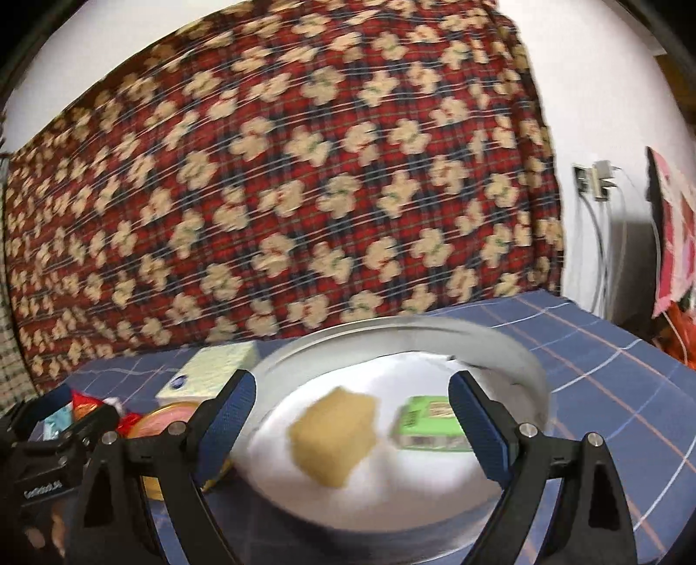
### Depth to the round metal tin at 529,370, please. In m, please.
Its depth is about 0.192 m.

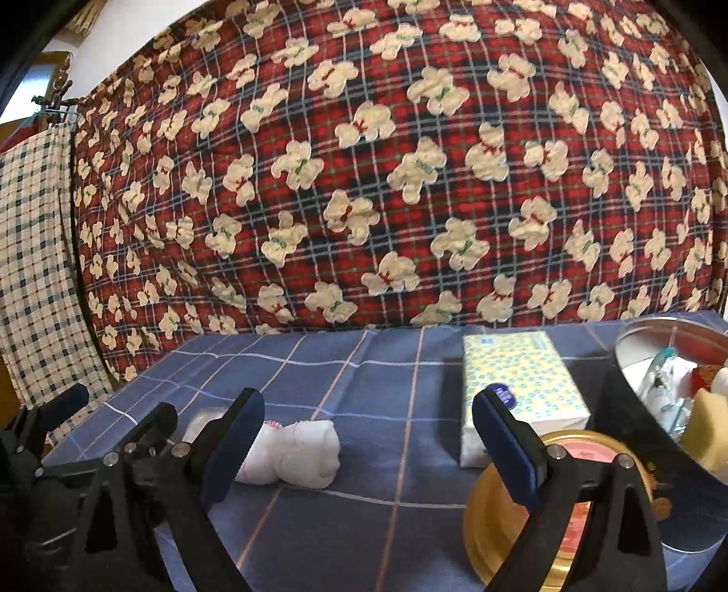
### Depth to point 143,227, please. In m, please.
Its depth is about 0.409 m.

